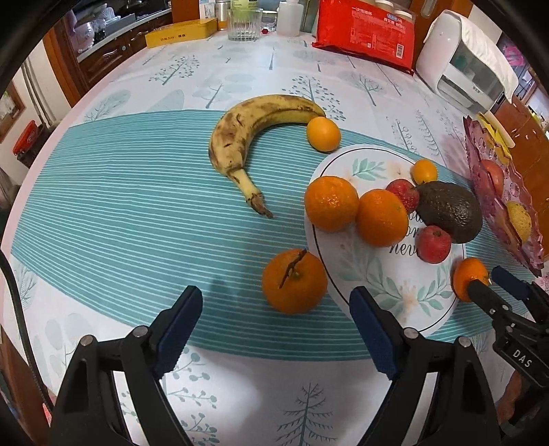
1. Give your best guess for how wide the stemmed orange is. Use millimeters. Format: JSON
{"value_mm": 38}
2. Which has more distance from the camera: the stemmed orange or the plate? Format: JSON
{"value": "plate"}
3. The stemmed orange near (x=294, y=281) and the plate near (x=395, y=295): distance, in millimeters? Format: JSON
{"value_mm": 97}
